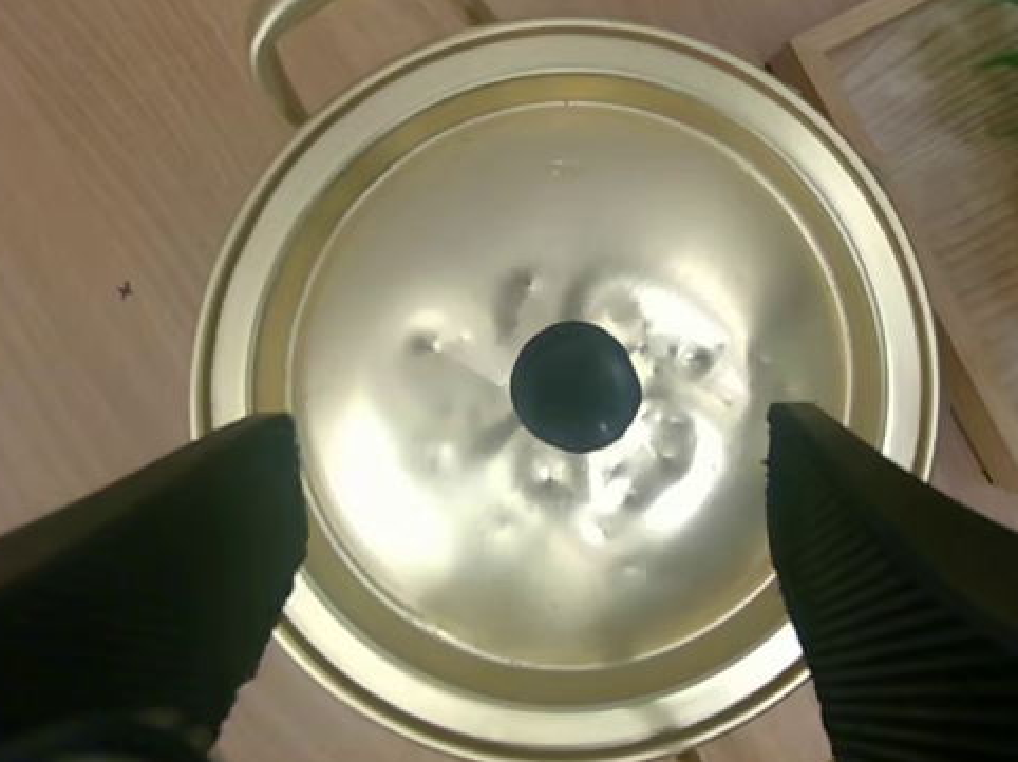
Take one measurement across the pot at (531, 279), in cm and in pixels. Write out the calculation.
Real span ≈ 17.2 cm
Opposite edges: (412, 736), (668, 32)
Span in the image = √((668 - 412)² + (736 - 32)²) = 749 px
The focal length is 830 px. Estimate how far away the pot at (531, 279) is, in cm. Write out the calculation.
Distance from the camera = focal length × real span / span in the image = 830 × 17.2 / 749 = 19.1 cm
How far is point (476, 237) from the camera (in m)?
0.19
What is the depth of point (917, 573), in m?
0.07
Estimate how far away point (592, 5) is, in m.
0.27
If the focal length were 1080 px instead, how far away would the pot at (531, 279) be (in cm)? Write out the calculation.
Distance from the camera = focal length × real span / span in the image = 1080 × 17.2 / 749 = 24.8 cm
